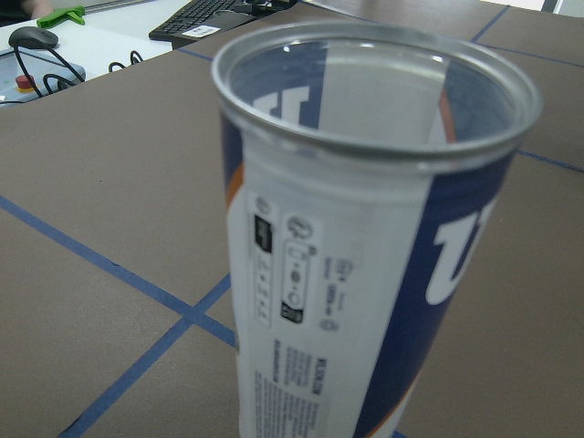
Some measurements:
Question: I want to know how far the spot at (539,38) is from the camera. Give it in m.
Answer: 0.875

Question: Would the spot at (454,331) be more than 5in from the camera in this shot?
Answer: yes

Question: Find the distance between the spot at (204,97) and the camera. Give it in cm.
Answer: 57.8

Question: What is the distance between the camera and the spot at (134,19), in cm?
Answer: 118.0

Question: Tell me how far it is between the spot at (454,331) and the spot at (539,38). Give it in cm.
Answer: 83.5

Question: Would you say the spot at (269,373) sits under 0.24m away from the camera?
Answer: yes

